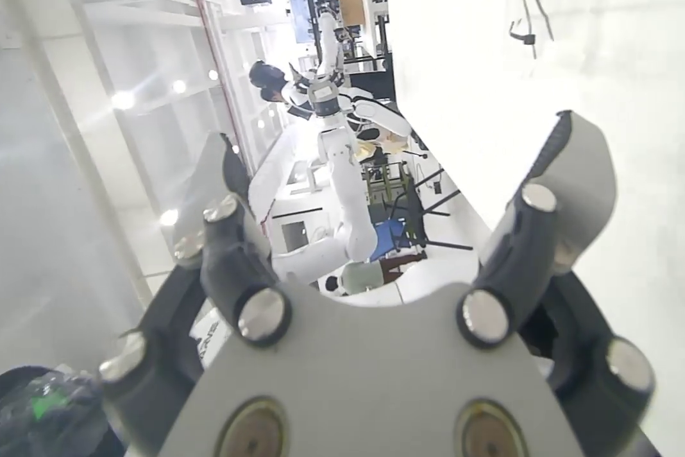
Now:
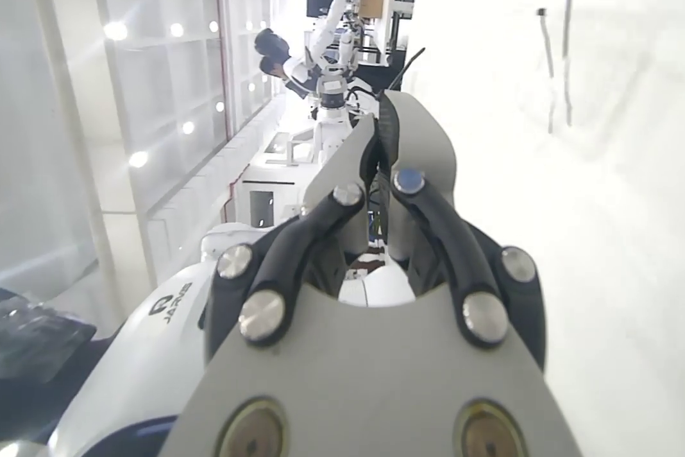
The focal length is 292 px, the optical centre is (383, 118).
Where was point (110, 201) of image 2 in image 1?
[150, 264]
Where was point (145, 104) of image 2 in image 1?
[164, 163]
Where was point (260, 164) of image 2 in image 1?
[285, 197]
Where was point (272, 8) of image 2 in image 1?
[264, 44]
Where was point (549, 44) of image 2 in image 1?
out of view
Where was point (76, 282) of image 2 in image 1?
hidden
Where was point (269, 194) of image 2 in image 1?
[300, 224]
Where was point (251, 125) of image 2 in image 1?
[269, 161]
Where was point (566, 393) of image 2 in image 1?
hidden
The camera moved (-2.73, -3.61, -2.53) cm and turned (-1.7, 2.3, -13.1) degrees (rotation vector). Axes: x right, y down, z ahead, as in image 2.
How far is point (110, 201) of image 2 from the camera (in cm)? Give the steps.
In image 1: (150, 264)
Lens distortion: too large to triangulate
Estimated depth: about 381.0 cm
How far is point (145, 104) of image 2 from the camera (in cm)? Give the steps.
In image 1: (164, 163)
Lens distortion: too large to triangulate
Estimated depth: about 410.5 cm
